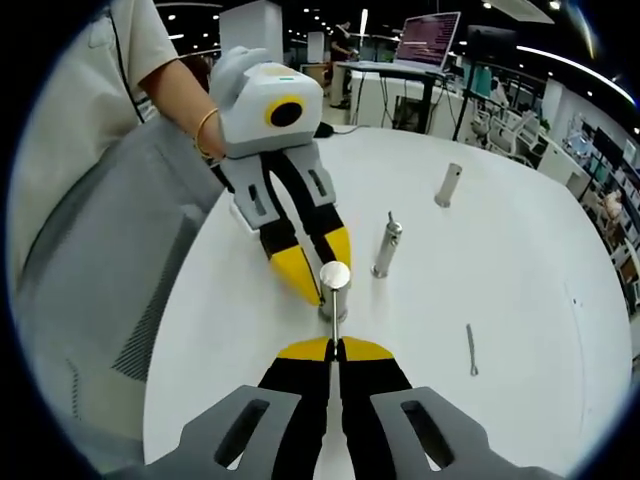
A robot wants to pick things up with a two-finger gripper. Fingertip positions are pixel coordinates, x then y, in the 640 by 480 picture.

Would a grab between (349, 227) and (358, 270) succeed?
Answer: No

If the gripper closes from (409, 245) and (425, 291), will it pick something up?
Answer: No

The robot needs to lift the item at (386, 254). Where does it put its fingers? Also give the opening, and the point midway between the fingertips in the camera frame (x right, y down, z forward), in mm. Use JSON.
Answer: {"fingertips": [[366, 246], [400, 242]], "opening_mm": 33, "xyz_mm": [49, 0, 187]}

